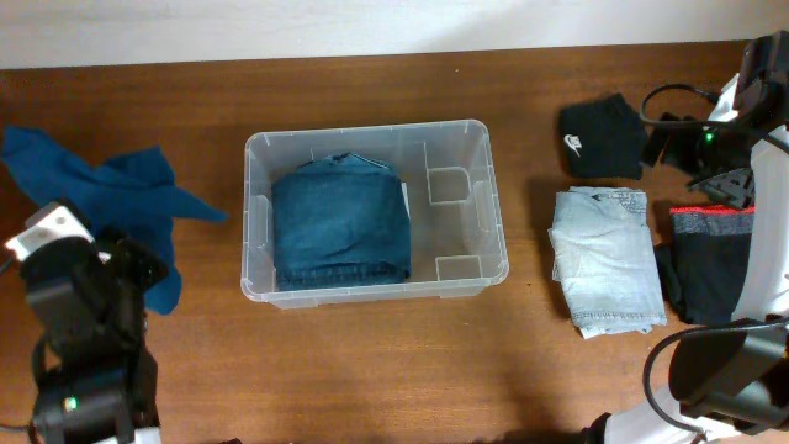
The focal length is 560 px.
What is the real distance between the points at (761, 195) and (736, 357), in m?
0.158
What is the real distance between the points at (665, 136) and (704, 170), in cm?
6.6
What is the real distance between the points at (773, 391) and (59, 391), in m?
0.577
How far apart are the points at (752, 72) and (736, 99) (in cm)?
3.3
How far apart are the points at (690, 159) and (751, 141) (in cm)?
14.2
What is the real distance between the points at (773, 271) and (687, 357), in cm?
10.6
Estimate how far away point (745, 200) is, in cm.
67.7
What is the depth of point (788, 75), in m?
0.494
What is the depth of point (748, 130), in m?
0.533
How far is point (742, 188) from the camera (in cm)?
65.8
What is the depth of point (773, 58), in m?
0.558
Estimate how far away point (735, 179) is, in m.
0.660
